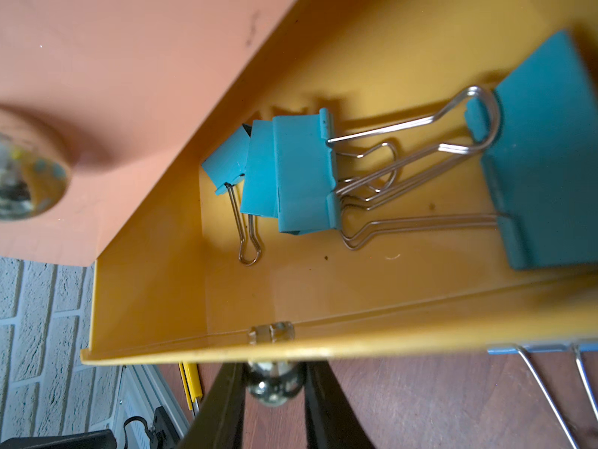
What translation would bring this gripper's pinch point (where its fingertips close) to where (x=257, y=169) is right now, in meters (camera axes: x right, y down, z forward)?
(-0.015, -0.077, 0.040)

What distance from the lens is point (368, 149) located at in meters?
0.123

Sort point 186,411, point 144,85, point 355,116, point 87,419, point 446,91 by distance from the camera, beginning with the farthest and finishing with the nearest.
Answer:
point 87,419 → point 186,411 → point 355,116 → point 446,91 → point 144,85

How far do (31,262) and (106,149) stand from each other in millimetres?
551

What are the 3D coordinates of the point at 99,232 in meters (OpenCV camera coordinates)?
(-0.083, 0.003, 0.098)

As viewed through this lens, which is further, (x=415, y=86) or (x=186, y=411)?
(x=186, y=411)

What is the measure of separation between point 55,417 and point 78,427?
58 mm

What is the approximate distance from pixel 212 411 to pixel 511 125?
0.122 m

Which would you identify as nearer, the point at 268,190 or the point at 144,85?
the point at 144,85

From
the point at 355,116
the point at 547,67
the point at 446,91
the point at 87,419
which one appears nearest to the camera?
the point at 547,67

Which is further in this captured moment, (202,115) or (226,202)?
(226,202)

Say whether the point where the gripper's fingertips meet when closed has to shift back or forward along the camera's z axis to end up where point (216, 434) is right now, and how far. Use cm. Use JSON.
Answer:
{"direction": "back", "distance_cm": 4.0}

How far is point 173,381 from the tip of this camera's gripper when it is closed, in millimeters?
412

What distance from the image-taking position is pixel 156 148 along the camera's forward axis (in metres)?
0.064

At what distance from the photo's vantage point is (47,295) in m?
0.428

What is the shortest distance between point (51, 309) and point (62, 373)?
13.5 cm

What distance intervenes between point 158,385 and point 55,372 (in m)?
0.235

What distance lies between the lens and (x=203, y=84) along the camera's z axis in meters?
0.052

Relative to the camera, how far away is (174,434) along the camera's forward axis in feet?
1.226

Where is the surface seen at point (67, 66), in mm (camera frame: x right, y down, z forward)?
(-44, -28, 44)

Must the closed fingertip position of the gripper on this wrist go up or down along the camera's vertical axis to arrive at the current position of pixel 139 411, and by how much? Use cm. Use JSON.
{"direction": "down", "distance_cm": 29.1}

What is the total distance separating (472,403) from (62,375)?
2.243 ft

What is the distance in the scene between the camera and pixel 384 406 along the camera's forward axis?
0.195 metres

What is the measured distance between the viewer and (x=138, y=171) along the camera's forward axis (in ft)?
0.228

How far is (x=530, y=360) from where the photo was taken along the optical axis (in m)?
0.151

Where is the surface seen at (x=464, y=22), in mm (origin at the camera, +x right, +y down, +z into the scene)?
(61, -70, 98)

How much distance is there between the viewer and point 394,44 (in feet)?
0.365
